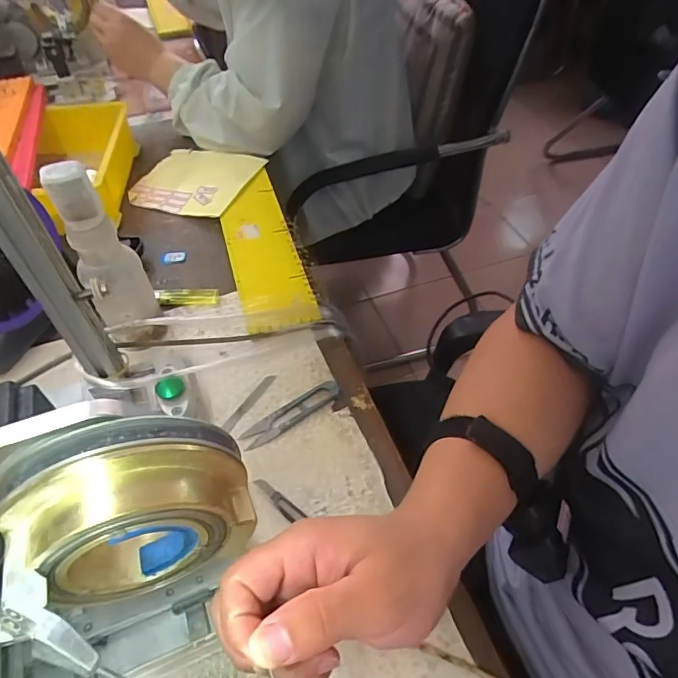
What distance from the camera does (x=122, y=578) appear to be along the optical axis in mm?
260

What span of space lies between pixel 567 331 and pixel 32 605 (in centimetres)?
34.9

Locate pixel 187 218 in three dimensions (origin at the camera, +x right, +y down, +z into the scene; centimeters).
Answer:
(-20.3, -16.0, 65.6)

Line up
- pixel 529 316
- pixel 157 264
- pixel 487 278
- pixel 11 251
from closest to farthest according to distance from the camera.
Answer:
1. pixel 11 251
2. pixel 529 316
3. pixel 157 264
4. pixel 487 278

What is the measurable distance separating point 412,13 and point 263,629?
1059mm

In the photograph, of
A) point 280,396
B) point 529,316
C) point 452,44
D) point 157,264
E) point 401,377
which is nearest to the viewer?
point 529,316

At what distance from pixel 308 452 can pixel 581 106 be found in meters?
1.883

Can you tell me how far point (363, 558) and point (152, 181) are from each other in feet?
2.111

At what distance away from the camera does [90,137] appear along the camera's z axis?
768mm

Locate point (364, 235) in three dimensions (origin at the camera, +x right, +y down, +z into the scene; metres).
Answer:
(0.053, -0.212, 1.005)

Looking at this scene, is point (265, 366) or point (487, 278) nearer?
point (265, 366)

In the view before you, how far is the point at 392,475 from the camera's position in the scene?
16.63 inches

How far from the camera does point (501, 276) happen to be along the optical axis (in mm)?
1564

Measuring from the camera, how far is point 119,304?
0.470 m

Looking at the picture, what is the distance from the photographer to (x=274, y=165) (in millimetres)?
809

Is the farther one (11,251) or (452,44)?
(452,44)

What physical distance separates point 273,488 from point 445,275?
1.216 metres

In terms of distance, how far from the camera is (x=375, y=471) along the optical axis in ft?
1.385

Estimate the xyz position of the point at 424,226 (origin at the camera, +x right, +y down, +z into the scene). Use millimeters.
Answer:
(178, -235, 1028)

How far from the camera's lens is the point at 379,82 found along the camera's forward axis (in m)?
0.889

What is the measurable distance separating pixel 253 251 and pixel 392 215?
0.479m

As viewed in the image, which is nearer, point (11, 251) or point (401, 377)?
point (11, 251)

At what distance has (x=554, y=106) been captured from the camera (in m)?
1.771
